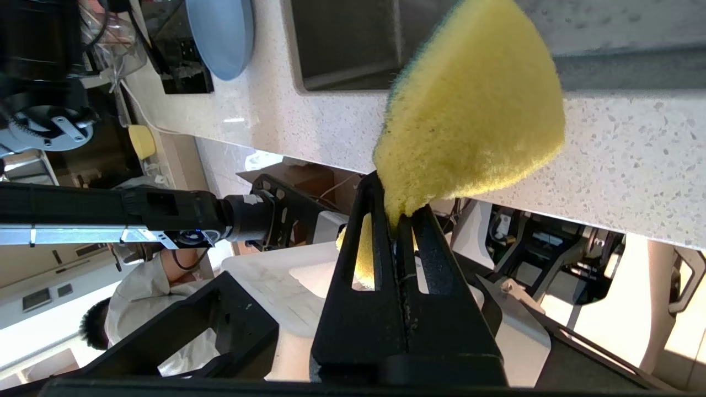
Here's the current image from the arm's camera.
Estimate the distance that separates the blue-grey plate near (220, 32) and the spot at pixel (158, 56). (in inches) Just the number. Answer: 16.5
What's the depth to the blue-grey plate near (220, 32), in inches? Just the number. Answer: 23.6
For this photo, is the spot at pixel (599, 364) or the spot at pixel (158, 56) closer to the camera? Answer: spot at pixel (599, 364)
